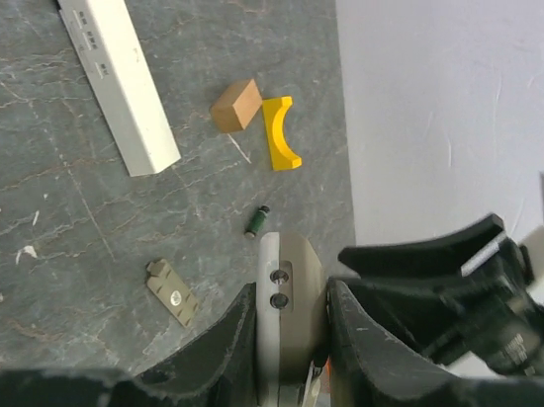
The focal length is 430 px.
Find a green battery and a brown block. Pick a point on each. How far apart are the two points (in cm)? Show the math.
Green battery: at (260, 216), depth ≈ 43.6 cm
Brown block: at (236, 106), depth ≈ 36.0 cm
Difference across the image ≈ 9.0 cm
Depth difference = 43.6 − 36.0 = 7.6 cm
Distance = √(difference across the image² + depth difference²) = √(9.0² + 7.6²) = 11.8 cm
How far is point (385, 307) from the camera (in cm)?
29.2
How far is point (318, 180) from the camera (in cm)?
59.8
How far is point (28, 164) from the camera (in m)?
0.217
